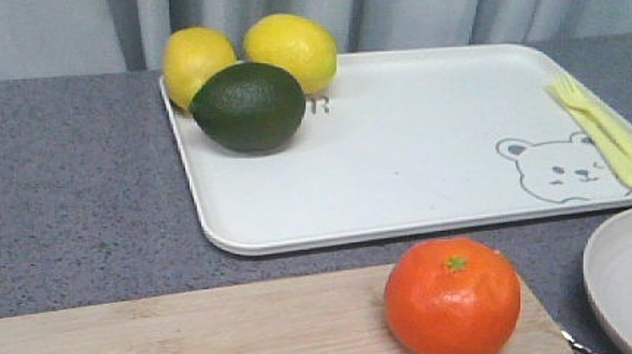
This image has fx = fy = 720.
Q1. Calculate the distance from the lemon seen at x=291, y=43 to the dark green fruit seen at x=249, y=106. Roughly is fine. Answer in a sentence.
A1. The distance of the lemon seen at x=291, y=43 from the dark green fruit seen at x=249, y=106 is about 10 cm.

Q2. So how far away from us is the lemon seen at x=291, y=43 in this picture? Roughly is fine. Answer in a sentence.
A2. The lemon seen at x=291, y=43 has a depth from the camera of 59 cm.

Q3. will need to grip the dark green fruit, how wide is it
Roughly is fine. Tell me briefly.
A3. Measured across, the dark green fruit comes to 7 cm.

